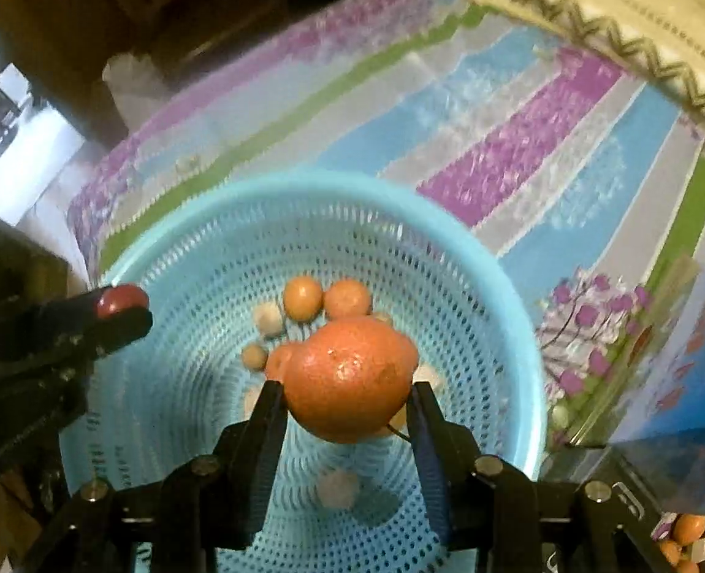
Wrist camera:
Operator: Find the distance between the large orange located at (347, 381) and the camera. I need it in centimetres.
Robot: Somewhere near 10.5 centimetres.
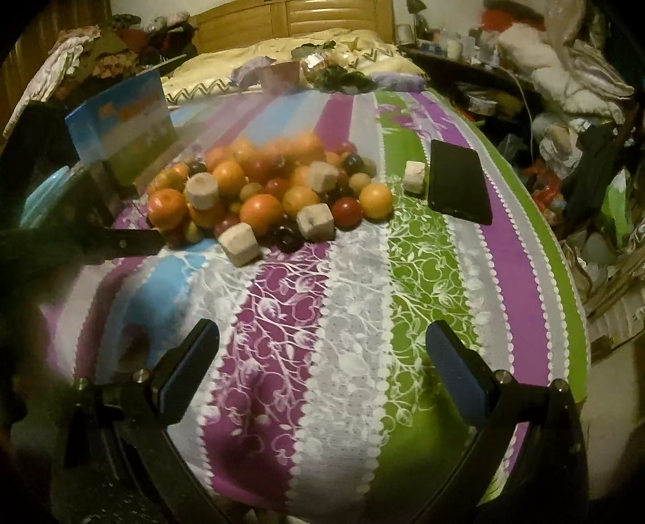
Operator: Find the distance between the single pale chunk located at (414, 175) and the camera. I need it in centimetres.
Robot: Somewhere near 23.3 centimetres.
